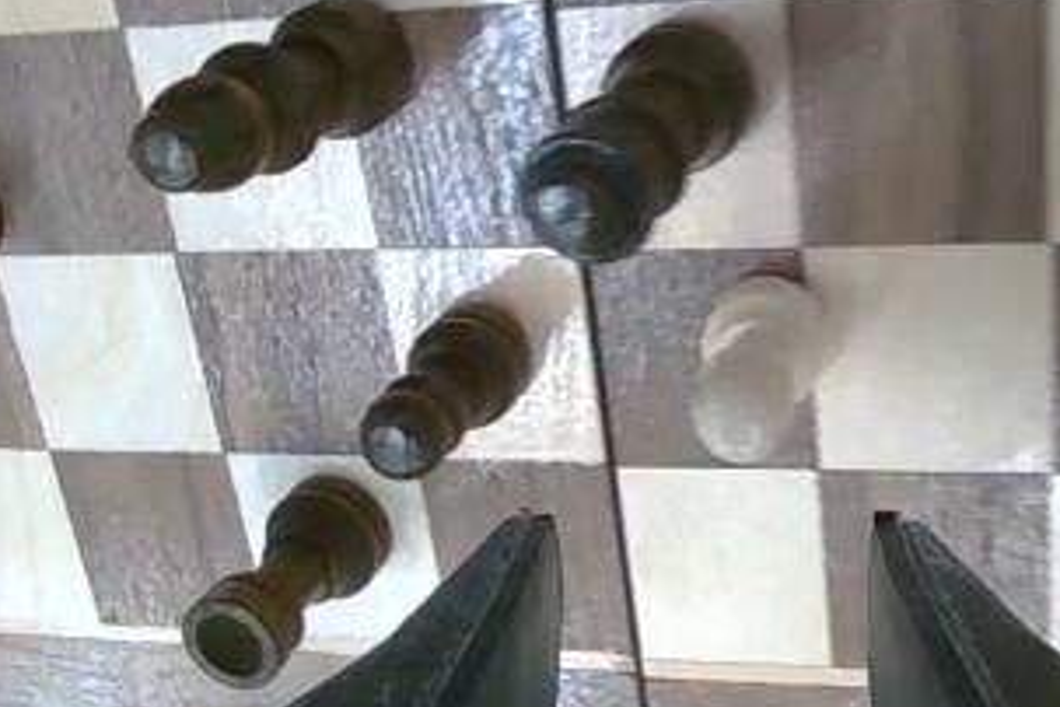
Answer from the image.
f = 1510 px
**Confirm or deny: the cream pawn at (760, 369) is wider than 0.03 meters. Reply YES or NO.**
NO.

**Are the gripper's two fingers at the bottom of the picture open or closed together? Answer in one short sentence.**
The gripper's fingers are open, with a gap between them.

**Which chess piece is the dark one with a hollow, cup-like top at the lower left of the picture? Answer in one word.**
Rook

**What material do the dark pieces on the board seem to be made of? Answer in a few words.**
Varnished or polished wood

